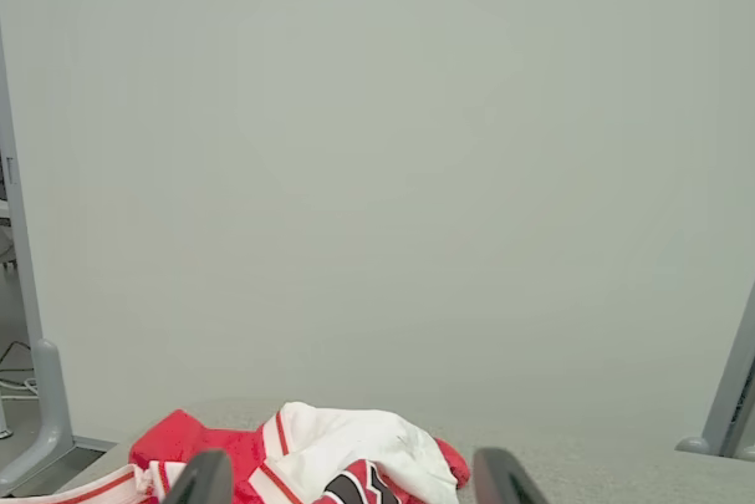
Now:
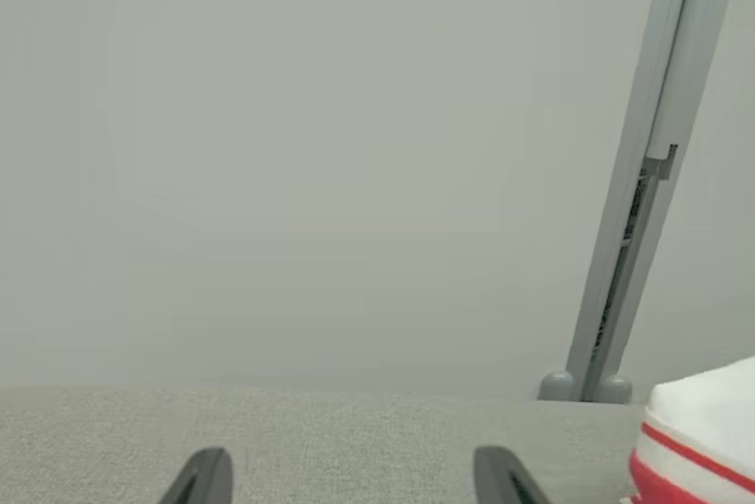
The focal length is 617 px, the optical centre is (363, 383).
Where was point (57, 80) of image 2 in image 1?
[285, 156]
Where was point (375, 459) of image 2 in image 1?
[547, 475]
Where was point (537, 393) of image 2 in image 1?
[672, 457]
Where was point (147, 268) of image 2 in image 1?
[331, 311]
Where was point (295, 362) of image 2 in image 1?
[445, 404]
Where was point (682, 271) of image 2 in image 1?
out of view
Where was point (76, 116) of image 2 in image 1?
[295, 185]
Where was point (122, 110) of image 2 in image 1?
[332, 182]
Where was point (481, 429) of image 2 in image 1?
[635, 465]
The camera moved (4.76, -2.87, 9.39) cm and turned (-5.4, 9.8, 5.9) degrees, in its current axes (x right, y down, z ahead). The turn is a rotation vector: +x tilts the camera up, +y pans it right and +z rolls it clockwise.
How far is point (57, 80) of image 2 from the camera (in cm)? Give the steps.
Match in image 1: (285, 156)
Lens distortion: too large to triangulate
Depth by eye ≈ 57.1 cm
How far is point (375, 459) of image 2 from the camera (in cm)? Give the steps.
Match in image 1: (547, 475)
Lens distortion: small
Without the rotation = (547, 475) rotated by (5.4, -9.8, -5.9) degrees = (441, 401)
Parallax in x = 441 − 375 = 66 px
Pixels from centre = 441 − 363 = 78 px
Depth = (focal length × move right − pixels from centre × move ahead) / parallax = (617 × 4.76 − 78 × 9.39) / 66 = (2936.92 − 732.42) / 66 = 2204.5 / 66 = 33.4 cm
